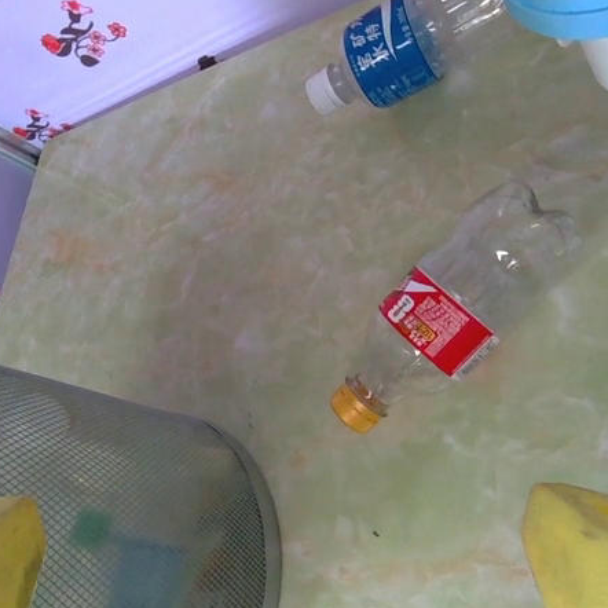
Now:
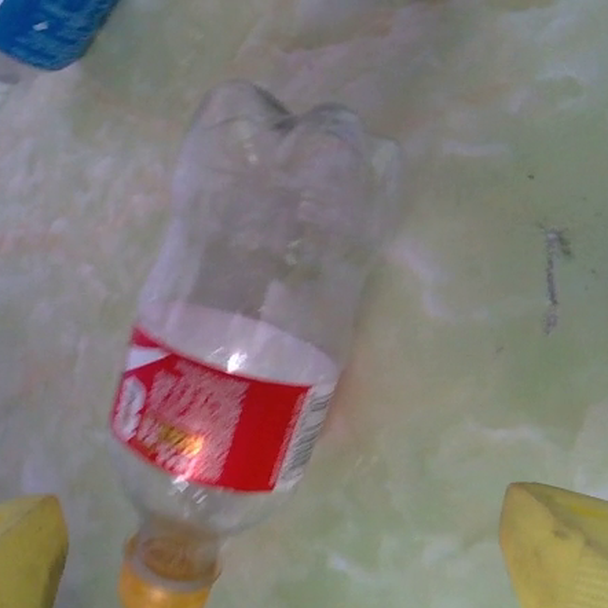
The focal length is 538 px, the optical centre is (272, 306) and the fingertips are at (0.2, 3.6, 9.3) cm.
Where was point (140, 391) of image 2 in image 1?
[411, 303]
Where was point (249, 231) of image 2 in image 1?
[496, 255]
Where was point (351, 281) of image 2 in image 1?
[526, 300]
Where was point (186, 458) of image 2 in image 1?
[423, 341]
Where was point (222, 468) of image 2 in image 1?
[437, 353]
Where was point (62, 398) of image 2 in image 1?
[292, 299]
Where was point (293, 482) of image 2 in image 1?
[458, 378]
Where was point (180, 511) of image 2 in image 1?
[398, 368]
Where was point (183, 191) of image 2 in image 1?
[474, 222]
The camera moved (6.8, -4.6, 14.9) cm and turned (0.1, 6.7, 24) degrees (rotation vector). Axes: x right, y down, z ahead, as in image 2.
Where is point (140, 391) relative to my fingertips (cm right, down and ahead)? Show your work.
In image 1: (411, 303)
Lens distortion: small
Without the rotation = (411, 303) rotated by (-0.1, -6.7, -24) degrees = (335, 262)
Parallax in x = 335 - 140 = 195 px
Pixels from centre = 335 - 272 = 63 px
Depth = (focal length × move right - pixels from centre × move ahead) / parallax = (538 × 6.8 - 63 × 14.9) / 195 = (3658.4 - 938.7) / 195 = 2719.7 / 195 = 13.9 cm
Right of the camera = (x - centre x) × depth / focal length = (140 - 272) × 13.9 / 538 = -3.4 cm
Down from the camera = (y - centre y) × depth / focal length = (391 - 306) × 13.9 / 538 = 2.2 cm
Offset = (right, down, depth) - fingertips = (-3.4, 2.2, 13.9) - (0.2, 3.6, 9.3) = (-3.6, -1.4, 4.6) cm
Is that point where the fingertips would close? no
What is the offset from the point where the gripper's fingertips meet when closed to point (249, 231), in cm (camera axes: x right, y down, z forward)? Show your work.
In image 1: (496, 255)
Lens distortion: small
Without the rotation = (496, 255) rotated by (-0.1, -6.7, -24) degrees = (389, 187)
Parallax in x = 389 - 249 = 140 px
Pixels from centre = 389 - 272 = 117 px
Depth = (focal length × move right - pixels from centre × move ahead) / parallax = (538 × 6.8 - 117 × 14.9) / 140 = (3658.4 - 1743.3) / 140 = 1915.1 / 140 = 13.7 cm
Right of the camera = (x - centre x) × depth / focal length = (249 - 272) × 13.7 / 538 = -0.6 cm
Down from the camera = (y - centre y) × depth / focal length = (231 - 306) × 13.7 / 538 = -1.9 cm
Offset = (right, down, depth) - fingertips = (-0.6, -1.9, 13.7) - (0.2, 3.6, 9.3) = (-0.8, -5.5, 4.4) cm
Is that point where the fingertips would close? no
